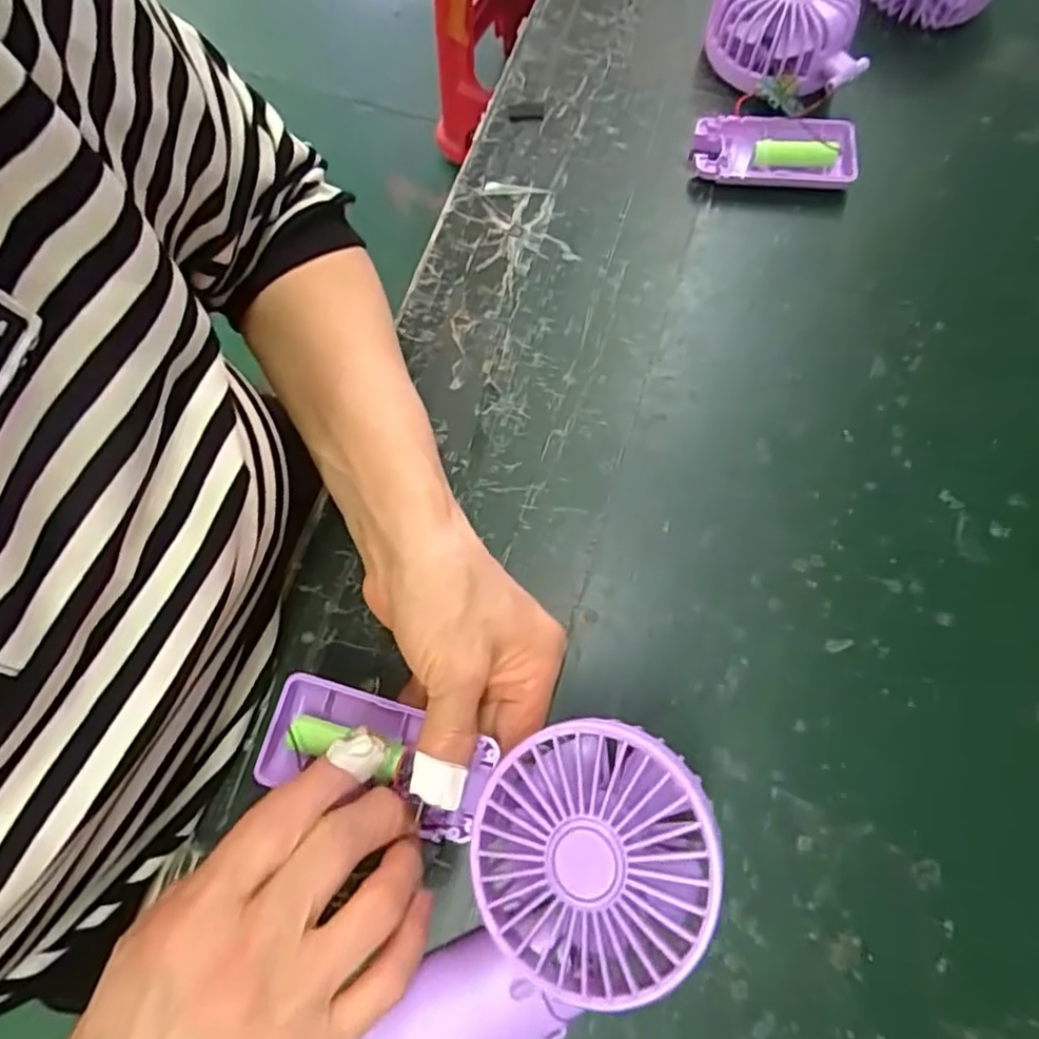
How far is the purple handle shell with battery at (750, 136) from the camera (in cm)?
38.5
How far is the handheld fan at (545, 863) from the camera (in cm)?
23.9
